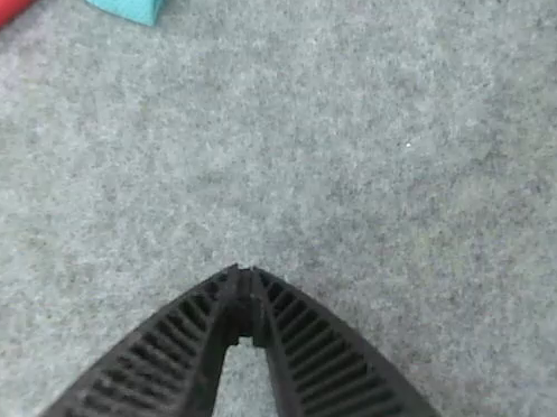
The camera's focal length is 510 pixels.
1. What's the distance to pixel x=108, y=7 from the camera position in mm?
137
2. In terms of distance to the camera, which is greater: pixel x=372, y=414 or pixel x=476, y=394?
pixel x=476, y=394
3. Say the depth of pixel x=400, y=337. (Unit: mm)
132
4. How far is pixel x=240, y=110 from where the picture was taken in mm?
138
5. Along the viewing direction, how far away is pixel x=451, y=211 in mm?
134
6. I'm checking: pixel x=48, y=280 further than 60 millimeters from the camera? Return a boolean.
True
